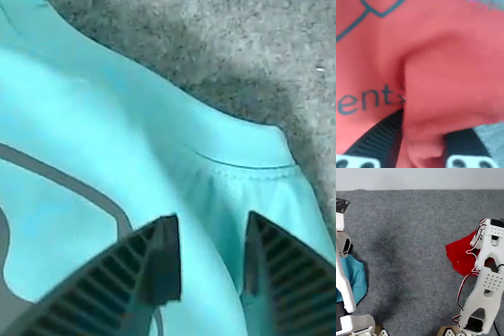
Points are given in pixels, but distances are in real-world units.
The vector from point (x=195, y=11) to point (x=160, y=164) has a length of 8.5 centimetres.
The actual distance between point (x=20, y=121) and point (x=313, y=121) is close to 12.3 centimetres.
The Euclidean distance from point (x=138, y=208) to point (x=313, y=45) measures 10.7 centimetres.
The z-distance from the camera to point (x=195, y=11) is 23.6 centimetres.
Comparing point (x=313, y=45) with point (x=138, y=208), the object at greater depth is point (x=313, y=45).
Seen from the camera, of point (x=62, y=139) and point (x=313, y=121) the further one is point (x=313, y=121).
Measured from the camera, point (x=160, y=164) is 18.6 centimetres away.
